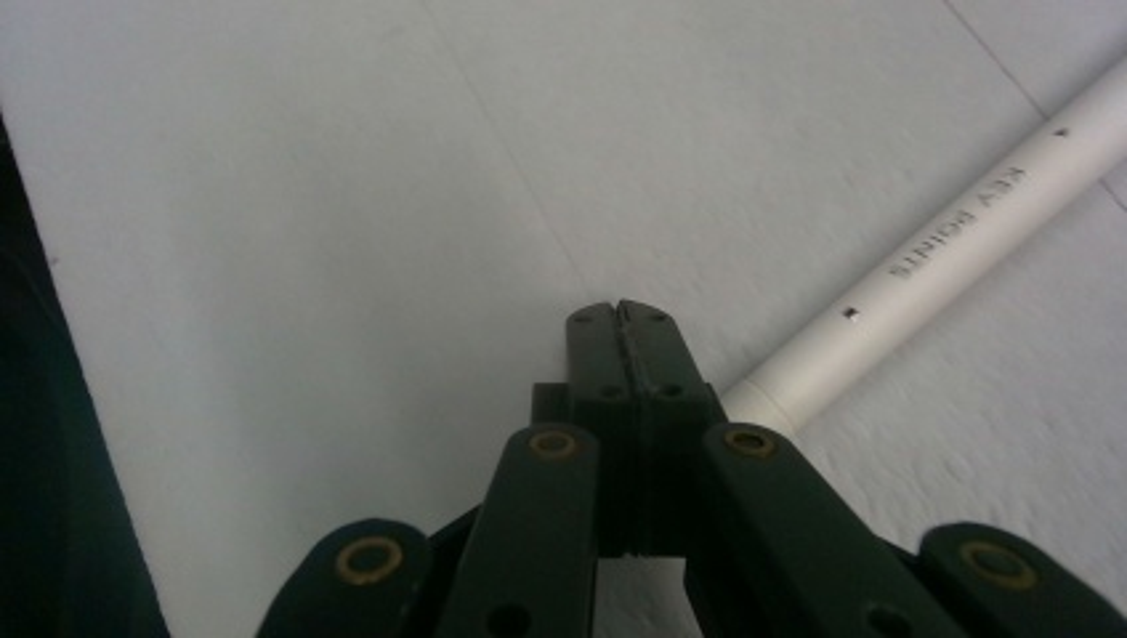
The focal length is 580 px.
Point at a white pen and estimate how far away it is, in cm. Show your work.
Pixel: (931, 240)
Opposite edges: (921, 229), (968, 286)
Size in pixels = √((968 - 921)² + (286 - 229)²) = 74 px
True size ≈ 1.3 cm
Depth = focal length · true size / size in pixels = 580 · 1.3 / 74 = 10.2 cm
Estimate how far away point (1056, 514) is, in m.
0.098
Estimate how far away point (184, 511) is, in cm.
12.5
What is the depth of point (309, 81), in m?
0.137
